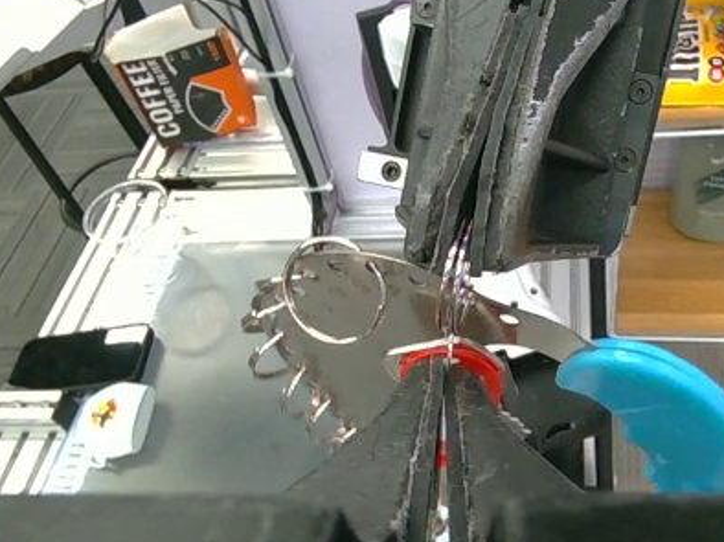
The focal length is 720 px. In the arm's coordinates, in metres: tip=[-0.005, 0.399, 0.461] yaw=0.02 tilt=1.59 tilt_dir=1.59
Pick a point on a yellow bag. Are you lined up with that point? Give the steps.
Yellow bag: pixel (702, 68)
Where the gripper would land, going straight down: (441, 385)
Error right in the image ≈ 0.150 m
Error up in the image ≈ 0.357 m
Image right, in the arm's axes = (cos(yaw), sin(yaw)) = (cos(0.02), sin(0.02)) = (1.000, 0.020)
Image up, in the arm's axes = (-sin(yaw), cos(yaw)) = (-0.020, 1.000)
Move = error right × image right + error up × image up = 0.150 × (1.000, 0.020) + 0.357 × (-0.020, 1.000) = (0.143, 0.360) m
New position = tip + move = (-0.005, 0.399) + (0.143, 0.360) = (0.138, 0.759) m
Distance to move = √(0.143² + 0.360²) = 0.387 m
Lined up (within 0.02 m)? 0.387 ≥ 0.02, so no
